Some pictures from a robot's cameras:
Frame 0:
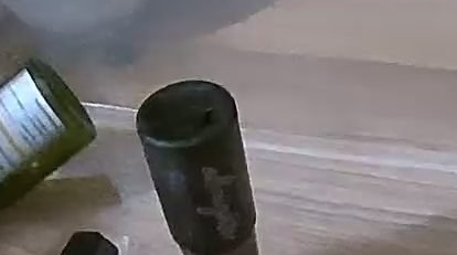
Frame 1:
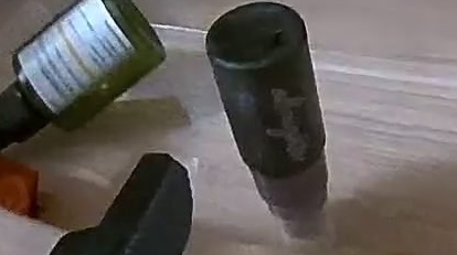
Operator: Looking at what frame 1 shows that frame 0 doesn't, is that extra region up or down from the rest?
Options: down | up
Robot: down
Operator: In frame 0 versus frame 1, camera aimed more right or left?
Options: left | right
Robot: right
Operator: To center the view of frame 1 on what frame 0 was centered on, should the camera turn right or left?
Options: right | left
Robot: right
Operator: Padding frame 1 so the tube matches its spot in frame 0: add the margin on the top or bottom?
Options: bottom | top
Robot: top
